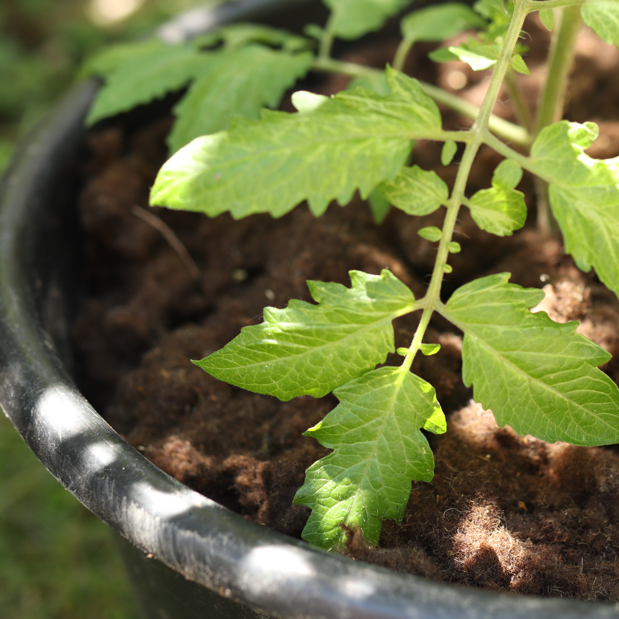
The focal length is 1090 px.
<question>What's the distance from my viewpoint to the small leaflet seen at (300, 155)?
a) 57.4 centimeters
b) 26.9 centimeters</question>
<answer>b)</answer>
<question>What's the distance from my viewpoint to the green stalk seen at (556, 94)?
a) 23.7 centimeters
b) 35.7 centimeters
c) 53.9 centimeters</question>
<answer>b)</answer>
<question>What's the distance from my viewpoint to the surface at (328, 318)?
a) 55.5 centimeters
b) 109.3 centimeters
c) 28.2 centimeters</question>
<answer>c)</answer>
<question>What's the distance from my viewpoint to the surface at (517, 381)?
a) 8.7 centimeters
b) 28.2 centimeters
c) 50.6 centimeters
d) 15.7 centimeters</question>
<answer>b)</answer>
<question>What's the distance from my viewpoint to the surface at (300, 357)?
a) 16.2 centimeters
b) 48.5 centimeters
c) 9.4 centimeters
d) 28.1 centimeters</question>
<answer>d)</answer>
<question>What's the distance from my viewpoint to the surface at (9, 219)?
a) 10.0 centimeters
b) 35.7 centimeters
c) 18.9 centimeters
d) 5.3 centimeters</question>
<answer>b)</answer>
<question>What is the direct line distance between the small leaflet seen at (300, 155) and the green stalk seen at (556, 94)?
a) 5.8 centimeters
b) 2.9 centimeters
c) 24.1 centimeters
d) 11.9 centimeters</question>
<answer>d)</answer>
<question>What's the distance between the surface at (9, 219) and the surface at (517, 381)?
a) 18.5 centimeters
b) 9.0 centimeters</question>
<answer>a)</answer>
